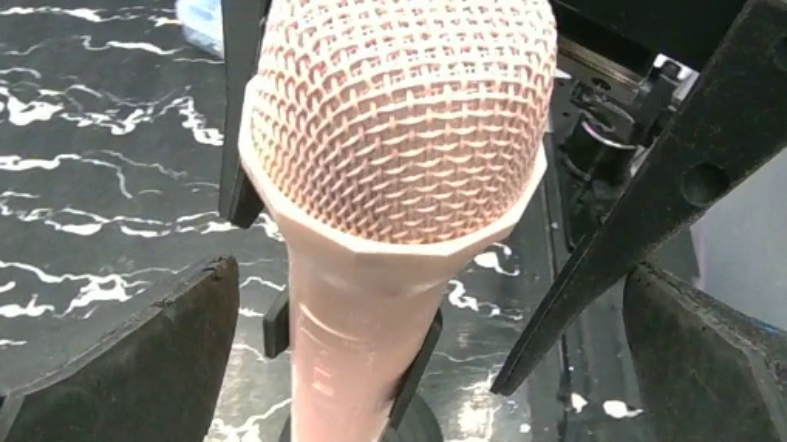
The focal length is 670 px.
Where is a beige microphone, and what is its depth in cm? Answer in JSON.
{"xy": [398, 93], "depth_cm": 8.9}
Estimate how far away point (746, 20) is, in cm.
10.2
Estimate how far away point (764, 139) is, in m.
0.12
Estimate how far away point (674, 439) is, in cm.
11.7
